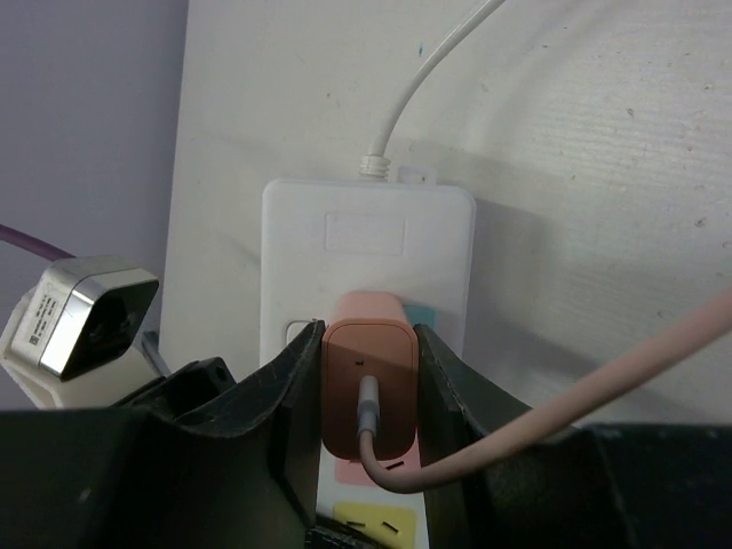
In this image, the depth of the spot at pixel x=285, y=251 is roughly 16.8 cm.
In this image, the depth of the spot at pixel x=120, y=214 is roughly 51.6 cm.
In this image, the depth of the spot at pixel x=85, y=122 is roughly 46.5 cm.
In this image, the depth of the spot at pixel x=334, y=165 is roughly 27.7 cm.
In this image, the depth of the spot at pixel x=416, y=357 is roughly 12.1 cm.
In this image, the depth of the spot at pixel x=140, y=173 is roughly 51.5 cm.
